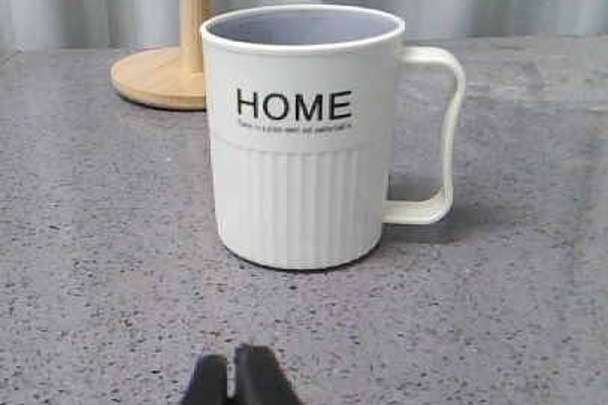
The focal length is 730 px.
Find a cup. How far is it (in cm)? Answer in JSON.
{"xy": [302, 76], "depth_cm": 26.5}
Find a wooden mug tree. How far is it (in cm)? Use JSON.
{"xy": [159, 76], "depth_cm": 53.9}
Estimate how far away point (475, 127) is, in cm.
46.2
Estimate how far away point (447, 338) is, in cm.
26.4
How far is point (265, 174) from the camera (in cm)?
28.8
